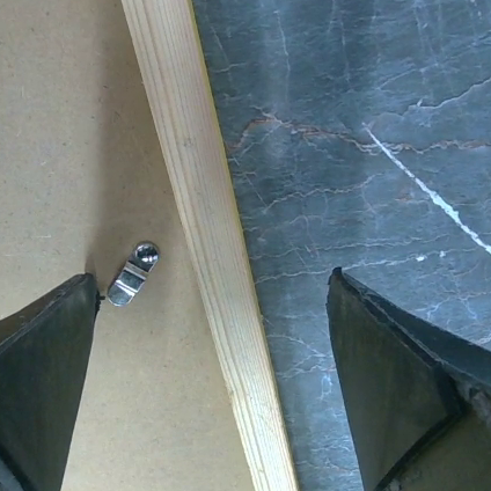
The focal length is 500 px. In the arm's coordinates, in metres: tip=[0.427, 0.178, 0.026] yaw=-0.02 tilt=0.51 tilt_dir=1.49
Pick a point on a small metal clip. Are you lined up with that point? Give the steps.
Small metal clip: at (141, 261)
Going straight down, the gripper lands at: (210, 276)
Offset right in the picture: about -0.021 m
Offset up in the picture: about 0.005 m
Picture right, in the arm's axes = (cos(yaw), sin(yaw)) = (cos(-0.02), sin(-0.02)) = (1.000, -0.020)
Picture up, in the arm's axes = (-sin(yaw), cos(yaw)) = (0.020, 1.000)
Move = offset right * picture right + offset up * picture up = -0.021 * (1.000, -0.020) + 0.005 * (0.020, 1.000) = (-0.021, 0.005) m
Target = tip + move = (0.427, 0.178) + (-0.021, 0.005) = (0.406, 0.183) m
Distance to move = sqrt((-0.021)^2 + 0.005^2) = 0.022 m
Lined up (within 0.02 m)? 0.022 >= 0.02, so no
